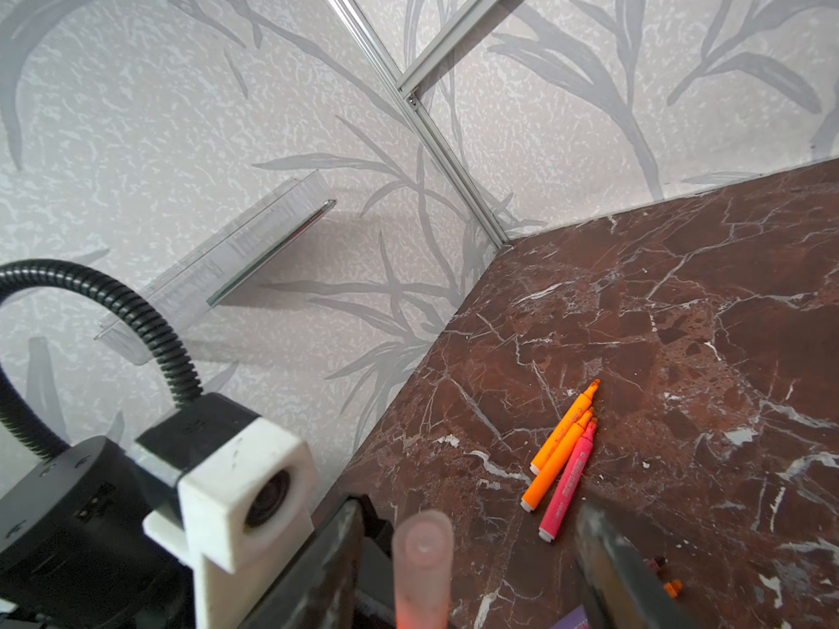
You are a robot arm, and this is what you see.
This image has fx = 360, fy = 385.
<question>If the picture were mirrored vertically, on which side of the translucent pinkish pen cap @ (x=422, y=539) would the pink pen @ (x=581, y=453) show up, right or left? Return JSON.</question>
<answer>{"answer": "right"}</answer>
<question>If the translucent pinkish pen cap @ (x=422, y=539) should be pushed toward the pink pen @ (x=581, y=453), do the fingers go on its right or left side in the camera image? Return JSON.</question>
<answer>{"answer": "left"}</answer>
